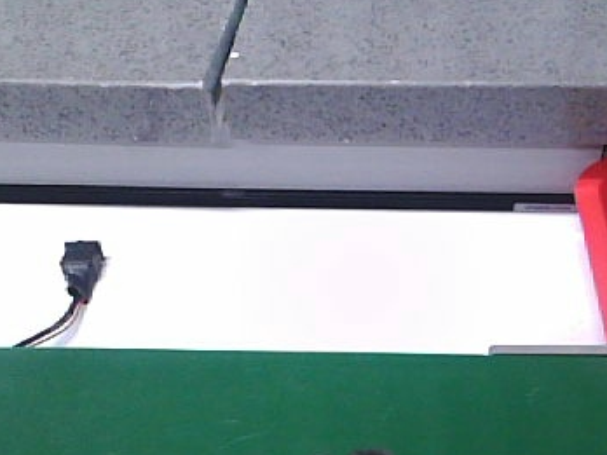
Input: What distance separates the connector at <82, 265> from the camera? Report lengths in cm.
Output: 48.7 cm, roughly.
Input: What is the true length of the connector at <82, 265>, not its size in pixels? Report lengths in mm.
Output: 34 mm or so.
